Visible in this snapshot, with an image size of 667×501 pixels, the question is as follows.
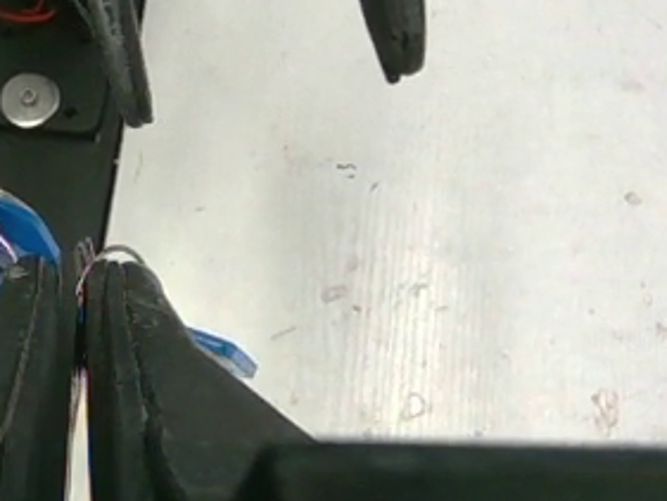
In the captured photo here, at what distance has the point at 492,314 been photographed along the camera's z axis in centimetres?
49.0

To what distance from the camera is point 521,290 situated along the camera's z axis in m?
0.496

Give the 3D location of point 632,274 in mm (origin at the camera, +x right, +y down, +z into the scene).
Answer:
(130, 9, 503)

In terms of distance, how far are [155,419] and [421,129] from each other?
436 millimetres

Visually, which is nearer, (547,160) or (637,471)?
(637,471)

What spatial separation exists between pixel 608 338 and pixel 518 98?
119 mm

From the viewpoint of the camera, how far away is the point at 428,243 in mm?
498

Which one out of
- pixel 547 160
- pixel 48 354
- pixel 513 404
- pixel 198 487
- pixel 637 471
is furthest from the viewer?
pixel 547 160

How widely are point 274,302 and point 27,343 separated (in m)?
0.375

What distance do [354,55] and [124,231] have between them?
0.145 meters

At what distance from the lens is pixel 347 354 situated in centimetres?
47.7

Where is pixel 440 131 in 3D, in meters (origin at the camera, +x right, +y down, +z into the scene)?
(0.049, -0.058, 0.515)

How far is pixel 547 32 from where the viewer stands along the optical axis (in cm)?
53.7

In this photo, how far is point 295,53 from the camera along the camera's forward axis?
519mm

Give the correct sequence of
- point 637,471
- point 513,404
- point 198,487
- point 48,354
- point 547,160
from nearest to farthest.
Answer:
point 637,471 → point 198,487 → point 48,354 → point 513,404 → point 547,160

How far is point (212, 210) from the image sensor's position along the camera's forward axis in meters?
0.491

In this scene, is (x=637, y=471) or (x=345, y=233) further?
(x=345, y=233)

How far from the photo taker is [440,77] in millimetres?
524

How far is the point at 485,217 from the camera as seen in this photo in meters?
0.504

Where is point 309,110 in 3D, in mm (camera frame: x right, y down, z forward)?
(-12, -69, 511)

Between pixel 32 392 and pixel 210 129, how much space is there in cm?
41.0

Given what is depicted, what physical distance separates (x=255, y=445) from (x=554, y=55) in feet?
1.559

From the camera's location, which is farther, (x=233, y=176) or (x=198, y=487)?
(x=233, y=176)
